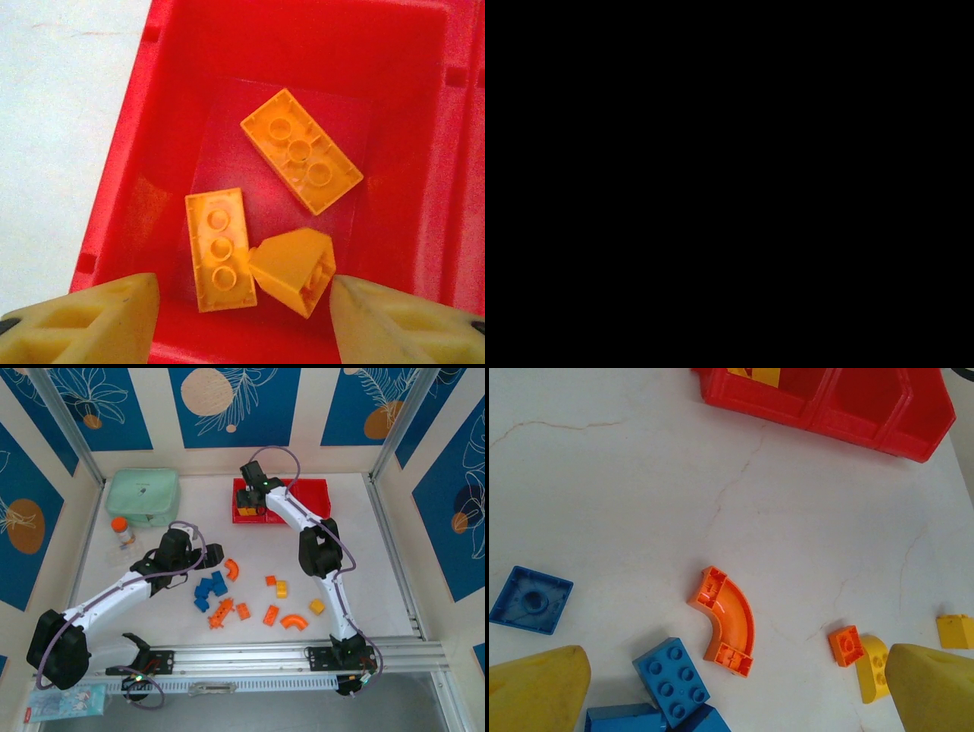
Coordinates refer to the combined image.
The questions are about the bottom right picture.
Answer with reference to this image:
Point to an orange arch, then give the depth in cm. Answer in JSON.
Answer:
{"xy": [725, 621], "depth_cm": 23.6}

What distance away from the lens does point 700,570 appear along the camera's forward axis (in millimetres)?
246

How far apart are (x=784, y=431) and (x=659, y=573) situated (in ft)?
0.730

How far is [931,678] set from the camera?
0.072 meters

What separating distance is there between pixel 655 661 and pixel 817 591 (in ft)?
0.593

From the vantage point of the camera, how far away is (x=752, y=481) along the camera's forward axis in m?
0.298

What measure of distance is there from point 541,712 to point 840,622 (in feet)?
0.953

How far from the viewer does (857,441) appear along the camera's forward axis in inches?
14.25

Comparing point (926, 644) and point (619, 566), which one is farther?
point (926, 644)

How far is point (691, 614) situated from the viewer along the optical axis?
234mm

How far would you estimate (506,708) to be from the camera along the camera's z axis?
0.209ft

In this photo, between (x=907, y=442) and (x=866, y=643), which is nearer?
(x=866, y=643)

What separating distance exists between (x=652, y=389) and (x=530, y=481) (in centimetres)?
13.4

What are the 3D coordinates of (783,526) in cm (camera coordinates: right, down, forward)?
(5.3, -2.4, 30.5)

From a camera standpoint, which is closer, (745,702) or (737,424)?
(745,702)

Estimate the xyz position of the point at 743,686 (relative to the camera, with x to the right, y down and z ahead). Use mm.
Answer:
(9, 111, 241)

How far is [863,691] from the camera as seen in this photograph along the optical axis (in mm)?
302

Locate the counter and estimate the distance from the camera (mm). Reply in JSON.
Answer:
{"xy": [641, 481], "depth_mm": 238}

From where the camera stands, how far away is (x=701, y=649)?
23.0 centimetres
